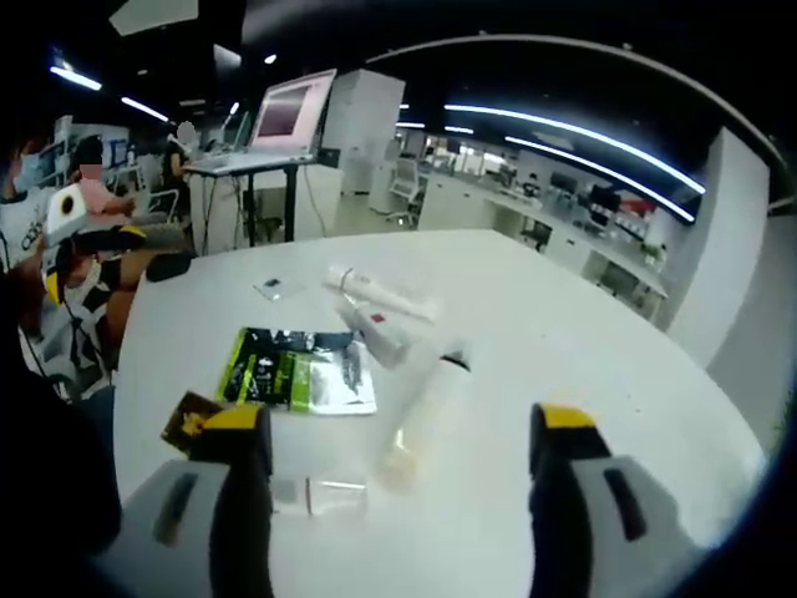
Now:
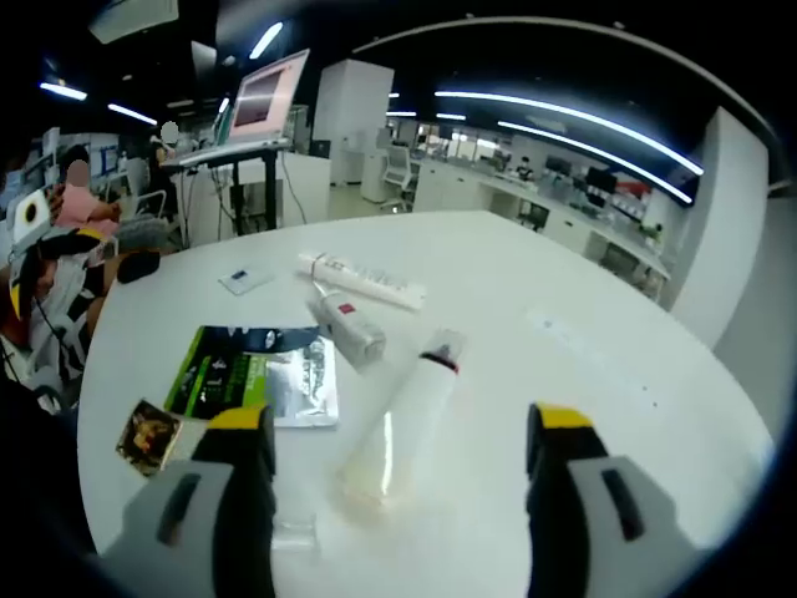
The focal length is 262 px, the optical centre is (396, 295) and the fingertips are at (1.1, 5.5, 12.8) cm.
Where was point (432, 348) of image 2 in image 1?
[448, 352]
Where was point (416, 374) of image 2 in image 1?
[436, 373]
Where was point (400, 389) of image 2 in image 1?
[424, 386]
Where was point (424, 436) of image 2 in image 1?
[445, 421]
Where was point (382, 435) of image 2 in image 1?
[412, 423]
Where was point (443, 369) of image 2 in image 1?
[459, 369]
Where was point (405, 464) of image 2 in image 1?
[429, 448]
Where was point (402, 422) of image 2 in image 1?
[427, 413]
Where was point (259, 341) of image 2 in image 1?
[301, 343]
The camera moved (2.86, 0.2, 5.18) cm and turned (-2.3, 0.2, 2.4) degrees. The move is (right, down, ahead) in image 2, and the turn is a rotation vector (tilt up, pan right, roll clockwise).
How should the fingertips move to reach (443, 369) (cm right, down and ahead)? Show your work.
In image 1: (459, 369)
Lens distortion: too large to triangulate
Estimated depth ~ 19.8 cm
Right of the camera ~ 3.7 cm
Down from the camera ~ 5.8 cm
Offset = (right, down, depth) - fingertips = (3.7, 5.8, 19.8) - (1.1, 5.5, 12.8) = (2.6, 0.3, 7.0) cm
Would closing now pinch that exact spot? no
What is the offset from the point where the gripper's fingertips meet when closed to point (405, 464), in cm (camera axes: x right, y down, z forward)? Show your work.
In image 1: (429, 448)
Lens distortion: too large to triangulate
Estimated depth ~ 13.9 cm
Right of the camera ~ 0.5 cm
Down from the camera ~ 10.5 cm
Offset = (right, down, depth) - fingertips = (0.5, 10.5, 13.9) - (1.1, 5.5, 12.8) = (-0.6, 5.0, 1.1) cm
Would closing now pinch that exact spot? no
